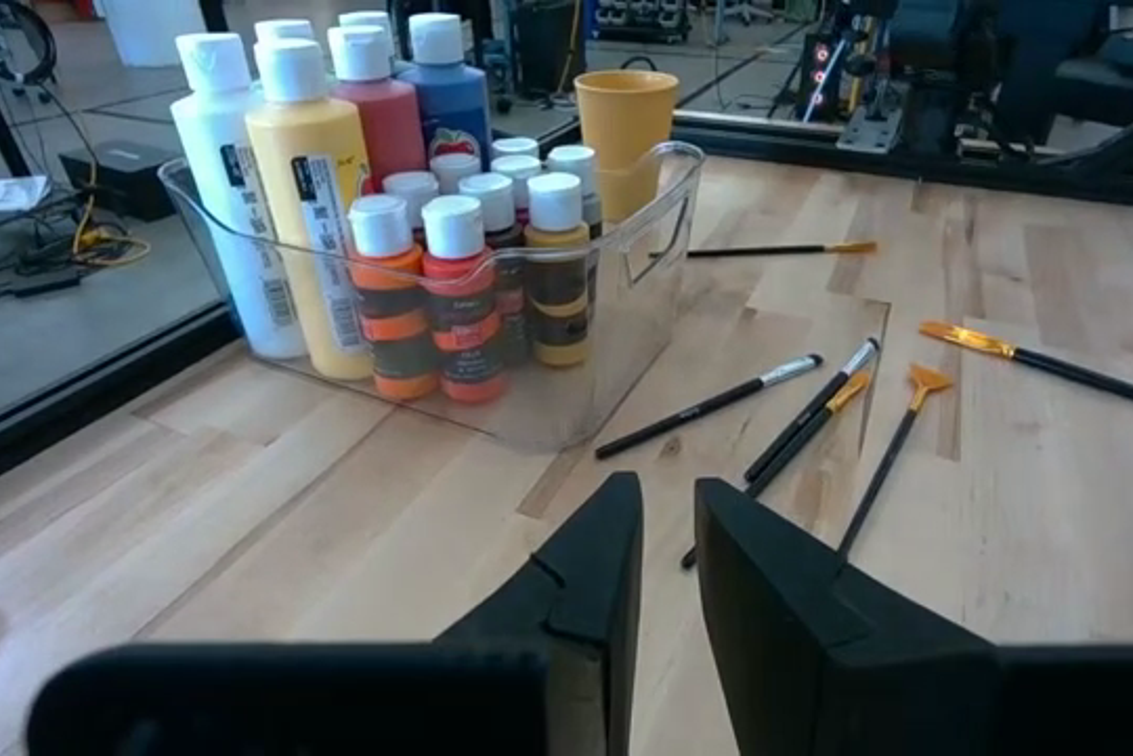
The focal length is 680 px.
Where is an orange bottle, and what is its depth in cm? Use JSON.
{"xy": [382, 265], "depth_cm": 32.1}
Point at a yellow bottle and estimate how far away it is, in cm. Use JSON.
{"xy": [554, 276], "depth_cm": 31.1}
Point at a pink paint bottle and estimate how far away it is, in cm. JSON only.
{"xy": [382, 97], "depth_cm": 33.7}
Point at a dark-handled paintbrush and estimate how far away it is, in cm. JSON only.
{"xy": [957, 334], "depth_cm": 41.6}
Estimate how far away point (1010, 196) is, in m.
0.617
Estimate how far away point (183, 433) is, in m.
0.342
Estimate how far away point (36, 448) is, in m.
0.329
